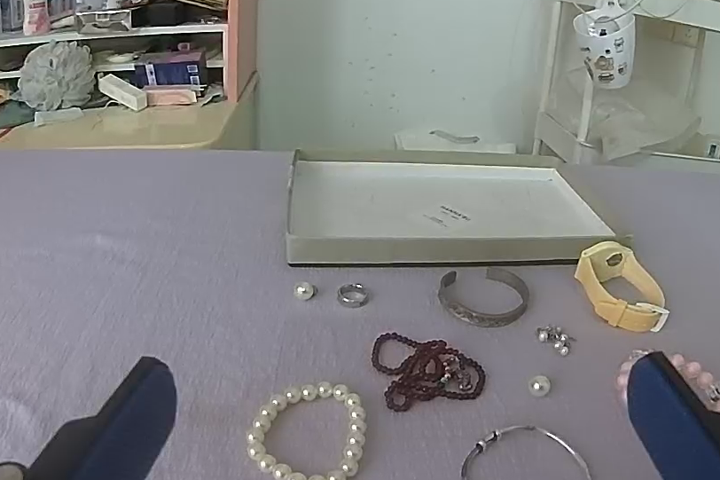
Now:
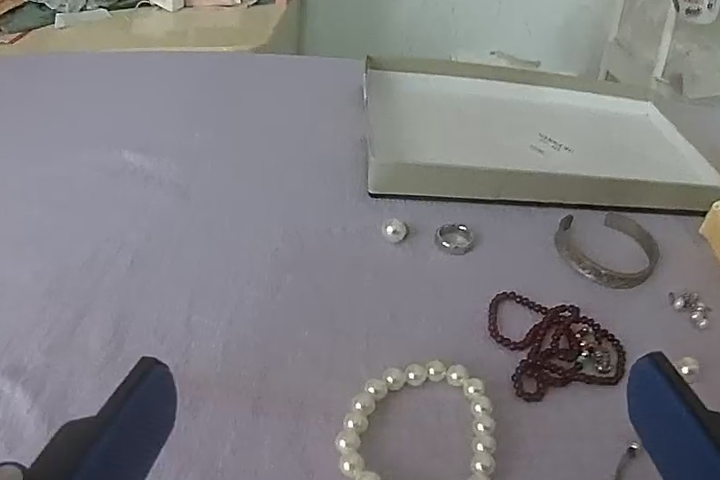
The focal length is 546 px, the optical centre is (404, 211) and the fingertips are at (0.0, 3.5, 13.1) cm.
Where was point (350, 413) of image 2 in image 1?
[258, 417]
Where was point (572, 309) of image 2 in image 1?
[440, 343]
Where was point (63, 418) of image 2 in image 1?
[61, 421]
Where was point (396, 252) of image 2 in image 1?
[305, 307]
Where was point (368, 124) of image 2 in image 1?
[289, 208]
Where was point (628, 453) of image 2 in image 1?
[476, 449]
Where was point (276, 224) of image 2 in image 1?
[213, 289]
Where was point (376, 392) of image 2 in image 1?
[278, 404]
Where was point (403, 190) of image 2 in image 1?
[314, 260]
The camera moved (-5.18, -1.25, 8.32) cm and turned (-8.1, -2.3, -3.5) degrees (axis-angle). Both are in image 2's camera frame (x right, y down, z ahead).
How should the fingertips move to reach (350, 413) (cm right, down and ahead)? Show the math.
In image 1: (258, 417)
Lens distortion: too large to triangulate
Depth by eye ~ 20.5 cm
Right of the camera ~ -2.1 cm
Down from the camera ~ 8.0 cm
From the fingertips = (right, down, depth) - fingertips = (-2.1, 8.0, 20.5) - (0.0, 3.5, 13.1) = (-2.1, 4.5, 7.4) cm
Between the fingers? no
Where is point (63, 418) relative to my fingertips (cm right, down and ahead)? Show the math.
In image 1: (61, 421)
Lens distortion: too large to triangulate
Depth by eye ~ 18.0 cm
Right of the camera ~ -14.0 cm
Down from the camera ~ 8.5 cm
From the fingertips = (right, down, depth) - fingertips = (-14.0, 8.5, 18.0) - (0.0, 3.5, 13.1) = (-14.0, 5.0, 4.9) cm
Between the fingers? no
